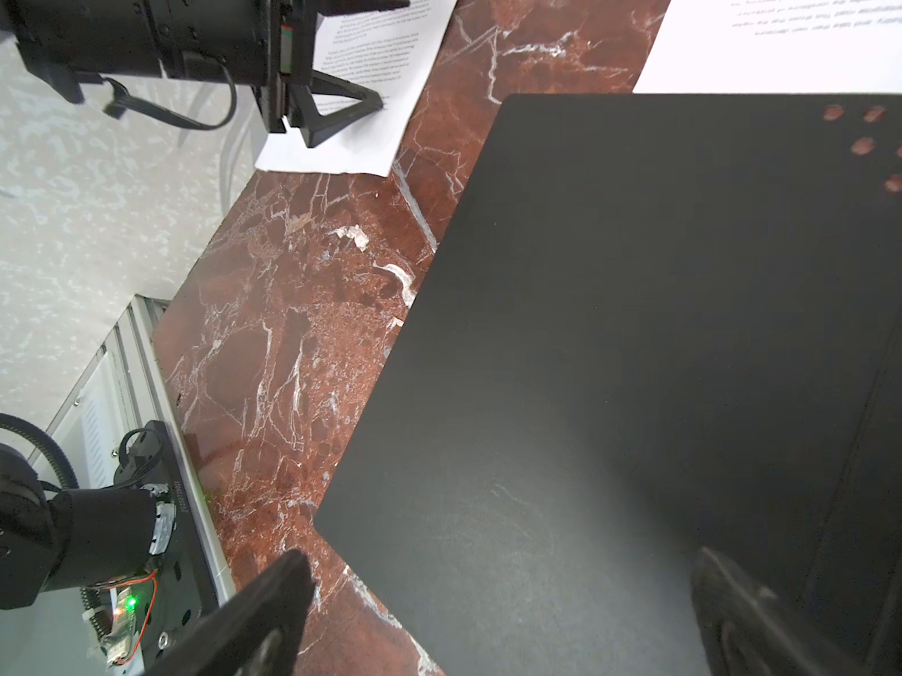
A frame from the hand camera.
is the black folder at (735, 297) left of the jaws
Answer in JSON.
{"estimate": false}
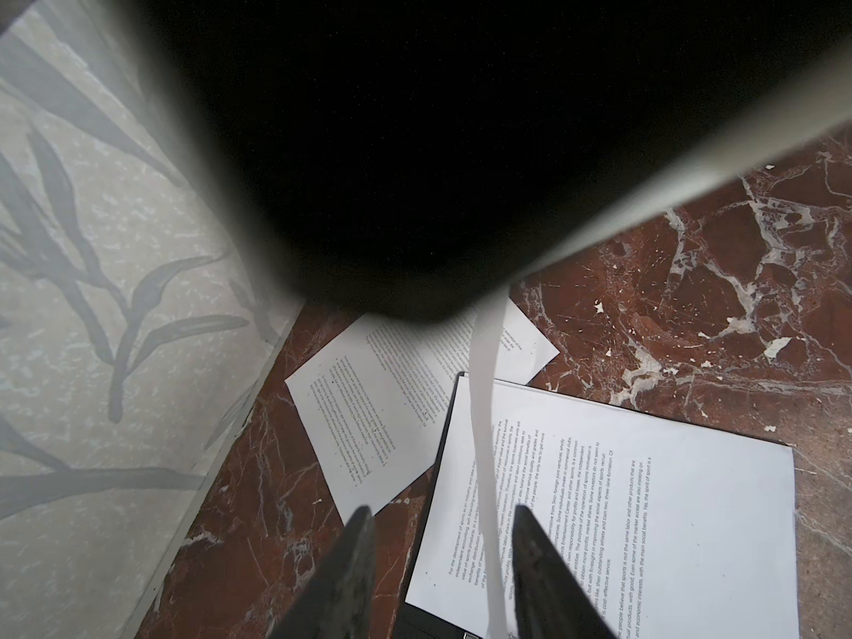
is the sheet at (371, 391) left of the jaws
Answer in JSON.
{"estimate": true}
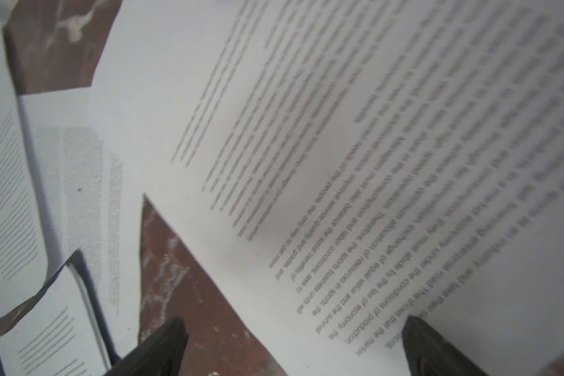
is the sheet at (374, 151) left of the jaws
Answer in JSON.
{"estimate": false}
